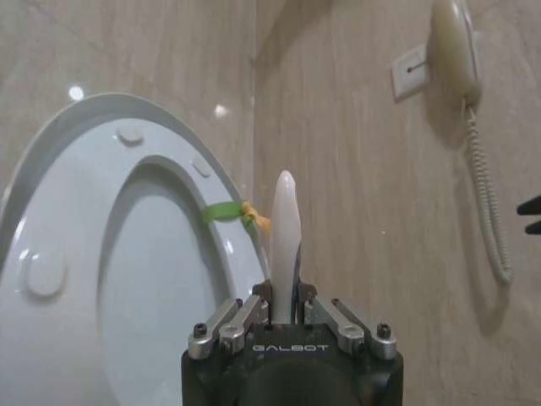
Operator: is the camera less than 60 centimetres away from point x=284, y=30
True or false?
Robot: False.
Operator: distance camera point x=303, y=292
(in cm) Tell me briefly.
Robot: Point x=303, y=292 has a depth from the camera of 19.1 centimetres.
Operator: How far is point x=270, y=108 from where the picture was taken in cm? Tell me briefly.
Robot: The camera sees point x=270, y=108 at a depth of 111.6 centimetres.
Operator: how far away is point x=145, y=57 from the camera in this shot
(in cm) Tell me briefly.
Robot: The photo places point x=145, y=57 at a depth of 82.6 centimetres.
Operator: please estimate depth for point x=295, y=156
(in cm) Tell me briefly.
Robot: The distance from the camera to point x=295, y=156 is 97.6 centimetres.
